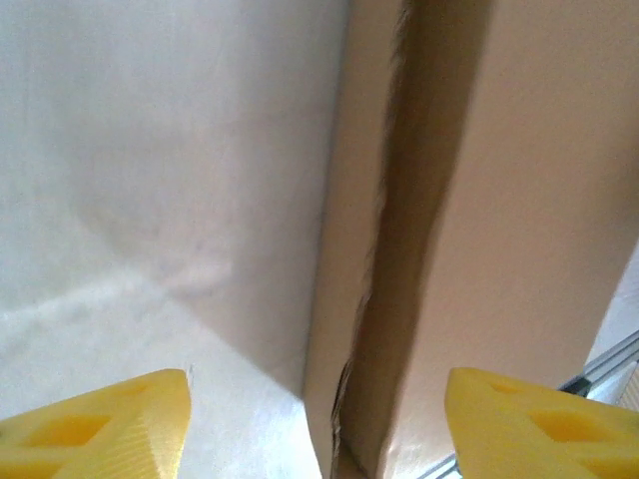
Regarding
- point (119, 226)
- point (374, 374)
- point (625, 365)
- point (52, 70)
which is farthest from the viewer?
point (625, 365)

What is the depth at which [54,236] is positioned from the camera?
10.1 cm

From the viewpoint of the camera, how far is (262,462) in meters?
0.184

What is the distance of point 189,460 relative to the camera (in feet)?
0.517

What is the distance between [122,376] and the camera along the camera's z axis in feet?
0.417

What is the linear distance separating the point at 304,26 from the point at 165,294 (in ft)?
0.306

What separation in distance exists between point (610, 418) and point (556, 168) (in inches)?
3.51

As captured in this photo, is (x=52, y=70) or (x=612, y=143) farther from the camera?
(x=612, y=143)

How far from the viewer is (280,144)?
0.127m

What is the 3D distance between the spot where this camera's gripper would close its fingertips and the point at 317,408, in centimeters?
8.1

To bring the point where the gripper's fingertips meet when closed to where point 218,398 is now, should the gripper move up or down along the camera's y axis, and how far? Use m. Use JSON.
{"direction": "down", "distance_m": 0.027}

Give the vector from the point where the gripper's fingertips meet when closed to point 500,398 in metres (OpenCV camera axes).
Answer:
(0.034, -0.006, -0.020)

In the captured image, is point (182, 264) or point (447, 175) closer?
point (447, 175)

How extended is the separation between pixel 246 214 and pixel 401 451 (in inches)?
4.12

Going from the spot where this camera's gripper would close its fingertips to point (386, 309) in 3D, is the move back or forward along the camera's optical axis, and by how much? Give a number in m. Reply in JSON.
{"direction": "forward", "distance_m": 0.037}

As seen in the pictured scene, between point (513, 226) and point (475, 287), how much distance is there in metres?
0.024

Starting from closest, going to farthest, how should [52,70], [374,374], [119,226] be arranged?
[52,70], [119,226], [374,374]

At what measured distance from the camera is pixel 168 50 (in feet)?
0.327

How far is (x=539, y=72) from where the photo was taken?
106mm

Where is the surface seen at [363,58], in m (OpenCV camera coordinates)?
(0.015, -0.055, 0.118)

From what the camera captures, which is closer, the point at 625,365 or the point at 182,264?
the point at 182,264

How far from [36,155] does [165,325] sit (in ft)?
0.206

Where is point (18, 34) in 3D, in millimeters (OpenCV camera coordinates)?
(-63, -44, 84)

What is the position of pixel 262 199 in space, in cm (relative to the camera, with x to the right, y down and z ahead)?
(-1.7, -1.4, 13.1)

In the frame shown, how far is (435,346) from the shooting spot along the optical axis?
13.0cm

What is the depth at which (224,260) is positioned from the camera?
13.2cm

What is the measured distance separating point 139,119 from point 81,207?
2.8 centimetres
